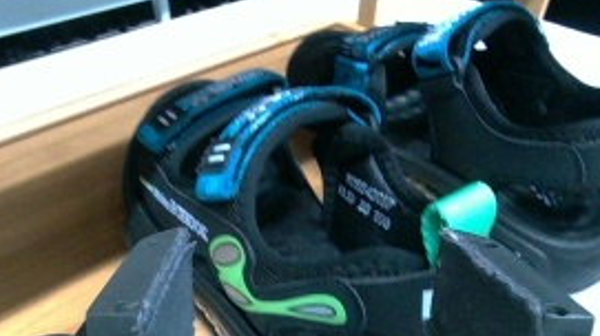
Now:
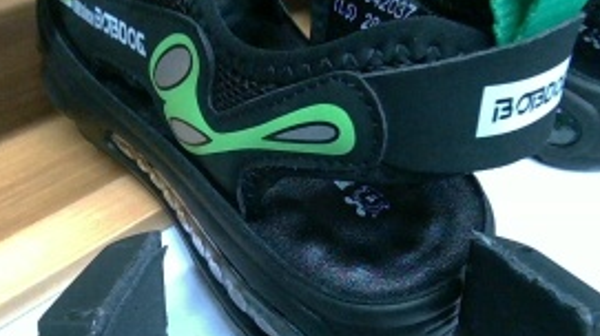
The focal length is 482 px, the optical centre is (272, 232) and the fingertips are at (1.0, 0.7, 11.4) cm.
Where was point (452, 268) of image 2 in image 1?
out of view
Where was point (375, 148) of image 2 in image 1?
[358, 323]
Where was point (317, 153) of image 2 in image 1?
[322, 322]
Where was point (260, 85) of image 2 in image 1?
[284, 277]
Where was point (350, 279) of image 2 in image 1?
out of view
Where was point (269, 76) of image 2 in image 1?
[290, 273]
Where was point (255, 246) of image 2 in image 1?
out of view
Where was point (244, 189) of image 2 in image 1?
out of view
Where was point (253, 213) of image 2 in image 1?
out of view
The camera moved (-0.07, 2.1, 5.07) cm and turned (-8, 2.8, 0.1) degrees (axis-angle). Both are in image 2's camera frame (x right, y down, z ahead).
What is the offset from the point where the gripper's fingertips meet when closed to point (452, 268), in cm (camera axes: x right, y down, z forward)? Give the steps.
In image 1: out of view, so can't triangulate
Estimated depth ≈ 9.2 cm
Right of the camera = (x - centre x) · depth / focal length = (452 - 272) · 9.2 / 482 = 3.4 cm
Down from the camera = (y - centre y) · depth / focal length = (268 - 232) · 9.2 / 482 = 0.7 cm
From the fingertips = (right, down, depth) - fingertips = (3.4, 0.7, 9.2) - (1.0, 0.7, 11.4) = (2.4, 0.0, -2.2) cm
Would closing now pinch that exact spot? maybe
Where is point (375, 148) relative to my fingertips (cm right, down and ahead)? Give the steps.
In image 1: (358, 323)
Lens distortion: small
Corrected for the turn = (358, 323) rotated by (8, -2.8, -0.1) degrees = (333, 254)
Disparity in y = 254 - 148 = 106 px
Pixels from centre = 254 - 232 = 22 px
Depth = (focal length · move down - pixels from centre · move ahead) / disparity = (482 · 2.1 - 22 · 5.07) / 106 = (1012.2 - 111.54) / 106 = 900.66 / 106 = 8.5 cm
Right of the camera = (x - centre x) · depth / focal length = (375 - 272) · 8.5 / 482 = 1.8 cm
Down from the camera = (y - centre y) · depth / focal length = (148 - 232) · 8.5 / 482 = -1.5 cm
From the fingertips = (right, down, depth) - fingertips = (1.8, -1.5, 8.5) - (1.0, 0.7, 11.4) = (0.8, -2.2, -2.9) cm
Would closing now pinch that exact spot? no
